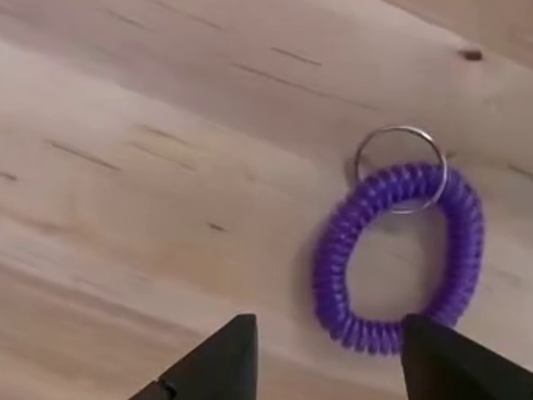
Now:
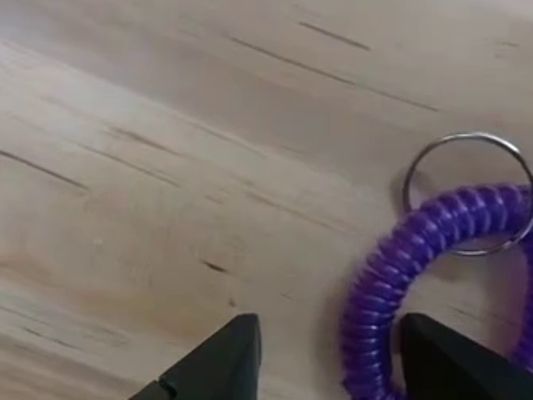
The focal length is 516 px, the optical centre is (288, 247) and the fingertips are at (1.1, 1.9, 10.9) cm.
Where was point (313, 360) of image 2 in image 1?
[289, 296]
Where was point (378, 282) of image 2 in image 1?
[336, 234]
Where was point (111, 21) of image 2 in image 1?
[137, 49]
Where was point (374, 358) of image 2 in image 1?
[336, 290]
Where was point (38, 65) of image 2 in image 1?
[86, 82]
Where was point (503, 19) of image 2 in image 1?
[419, 44]
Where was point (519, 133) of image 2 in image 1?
[433, 124]
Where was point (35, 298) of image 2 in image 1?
[83, 254]
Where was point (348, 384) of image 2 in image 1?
[318, 312]
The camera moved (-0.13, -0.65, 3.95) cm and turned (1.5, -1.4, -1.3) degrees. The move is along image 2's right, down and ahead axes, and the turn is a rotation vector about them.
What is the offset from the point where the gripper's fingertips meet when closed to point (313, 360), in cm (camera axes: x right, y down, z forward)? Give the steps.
In image 1: (289, 296)
Lens distortion: small
With the camera's turn undone = (289, 296) rotated by (-1.5, 1.4, 1.3) degrees = (300, 310)
Parallax in y = 310 - 360 = -50 px
Pixels from centre = 310 - 247 = 63 px
Depth = (focal length × move down - pixels from centre × move ahead) / parallax = (516 × (-0.65) - 63 × 3.95) / (-50) = (-335.4 - 248.85) / (-50) = -584.25 / (-50) = 11.7 cm
Right of the camera = (x - centre x) × depth / focal length = (313 - 288) × 11.7 / 516 = 0.6 cm
Down from the camera = (y - centre y) × depth / focal length = (360 - 247) × 11.7 / 516 = 2.6 cm
From the fingertips = (right, down, depth) - fingertips = (0.6, 2.6, 11.7) - (1.1, 1.9, 10.9) = (-0.5, 0.7, 0.8) cm
Would the fingertips close on that exact spot? yes
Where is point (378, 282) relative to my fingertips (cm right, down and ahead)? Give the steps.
In image 1: (336, 234)
Lens distortion: small
With the camera's turn undone = (336, 234) rotated by (-1.5, 1.4, 1.3) degrees = (349, 249)
Parallax in y = 249 - 282 = -33 px
Pixels from centre = 249 - 247 = 2 px
Depth = (focal length × move down - pixels from centre × move ahead) / parallax = (516 × (-0.65) - 2 × 3.95) / (-33) = (-335.4 - 7.9) / (-33) = -343.3 / (-33) = 10.4 cm
Right of the camera = (x - centre x) × depth / focal length = (378 - 288) × 10.4 / 516 = 1.8 cm
Down from the camera = (y - centre y) × depth / focal length = (282 - 247) × 10.4 / 516 = 0.7 cm
From the fingertips = (right, down, depth) - fingertips = (1.8, 0.7, 10.4) - (1.1, 1.9, 10.9) = (0.7, -1.2, -0.5) cm
Would the fingertips close on that exact spot? maybe
